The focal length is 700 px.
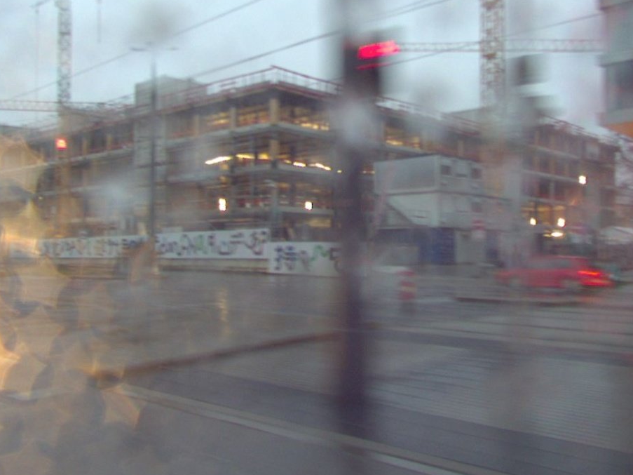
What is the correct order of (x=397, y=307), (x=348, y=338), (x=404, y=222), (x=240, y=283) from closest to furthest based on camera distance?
(x=348, y=338) → (x=397, y=307) → (x=240, y=283) → (x=404, y=222)

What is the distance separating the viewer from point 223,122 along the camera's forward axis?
7756 centimetres

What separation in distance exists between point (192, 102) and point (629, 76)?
58590mm

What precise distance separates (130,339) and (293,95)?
57199 millimetres

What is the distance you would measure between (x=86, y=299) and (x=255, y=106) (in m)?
29.5

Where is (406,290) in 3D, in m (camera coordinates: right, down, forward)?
(1.82, 1.04, 14.29)

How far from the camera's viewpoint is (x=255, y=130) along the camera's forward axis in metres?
63.9

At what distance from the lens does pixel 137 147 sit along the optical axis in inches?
3014

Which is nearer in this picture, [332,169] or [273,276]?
[273,276]

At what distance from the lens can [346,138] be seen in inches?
2751

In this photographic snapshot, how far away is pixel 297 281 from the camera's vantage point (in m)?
44.8

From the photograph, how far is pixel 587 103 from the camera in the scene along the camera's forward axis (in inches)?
1393

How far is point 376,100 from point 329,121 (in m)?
6.93

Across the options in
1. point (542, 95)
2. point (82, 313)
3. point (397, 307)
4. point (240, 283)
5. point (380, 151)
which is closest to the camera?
point (542, 95)

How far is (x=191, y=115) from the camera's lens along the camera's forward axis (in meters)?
71.8

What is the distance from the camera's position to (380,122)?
74.4m

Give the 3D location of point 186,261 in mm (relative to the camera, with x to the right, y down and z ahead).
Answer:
(-10405, 1838, 55440)

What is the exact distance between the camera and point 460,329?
36.8 ft

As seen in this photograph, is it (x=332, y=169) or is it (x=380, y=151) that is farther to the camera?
(x=380, y=151)

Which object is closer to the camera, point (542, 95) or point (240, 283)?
point (542, 95)

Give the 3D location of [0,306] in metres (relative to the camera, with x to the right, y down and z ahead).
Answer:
(-13.35, 2.83, 29.04)

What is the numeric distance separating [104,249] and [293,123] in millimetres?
21755

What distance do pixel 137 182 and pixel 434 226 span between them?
36525 mm
